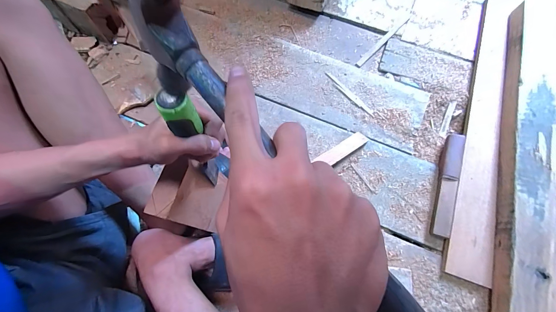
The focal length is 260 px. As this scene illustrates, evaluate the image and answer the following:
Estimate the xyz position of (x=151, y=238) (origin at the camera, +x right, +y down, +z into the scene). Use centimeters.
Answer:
(-22.2, 14.5, 45.7)

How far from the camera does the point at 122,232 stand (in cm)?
47.9

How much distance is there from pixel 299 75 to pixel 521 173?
52.2 centimetres

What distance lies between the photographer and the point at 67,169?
0.283 metres

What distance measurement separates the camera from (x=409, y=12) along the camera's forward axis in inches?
28.49

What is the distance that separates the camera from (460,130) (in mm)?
627

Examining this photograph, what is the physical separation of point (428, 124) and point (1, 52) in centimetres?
75.7

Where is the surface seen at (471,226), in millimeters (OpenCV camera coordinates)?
(398, 146, 536)

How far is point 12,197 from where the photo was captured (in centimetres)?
27.5

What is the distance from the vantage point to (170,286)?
396mm

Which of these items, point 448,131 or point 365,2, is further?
point 365,2

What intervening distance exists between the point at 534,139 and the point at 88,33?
3.666 ft

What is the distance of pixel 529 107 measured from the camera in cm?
56.4

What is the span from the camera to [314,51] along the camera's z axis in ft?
2.324

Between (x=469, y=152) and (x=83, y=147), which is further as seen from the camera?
(x=469, y=152)

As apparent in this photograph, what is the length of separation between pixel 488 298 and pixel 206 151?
61.5 cm

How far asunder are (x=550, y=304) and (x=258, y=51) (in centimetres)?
80.5

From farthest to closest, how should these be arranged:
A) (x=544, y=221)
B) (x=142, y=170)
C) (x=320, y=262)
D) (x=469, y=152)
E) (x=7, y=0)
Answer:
(x=469, y=152), (x=544, y=221), (x=142, y=170), (x=7, y=0), (x=320, y=262)

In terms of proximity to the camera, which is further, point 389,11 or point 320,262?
point 389,11

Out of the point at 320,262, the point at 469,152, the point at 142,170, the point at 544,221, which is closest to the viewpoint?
the point at 320,262

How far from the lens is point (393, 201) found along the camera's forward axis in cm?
58.3

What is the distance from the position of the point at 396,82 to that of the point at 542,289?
19.85 inches

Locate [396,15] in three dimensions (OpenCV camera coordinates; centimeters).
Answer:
(33.1, -39.1, 72.5)
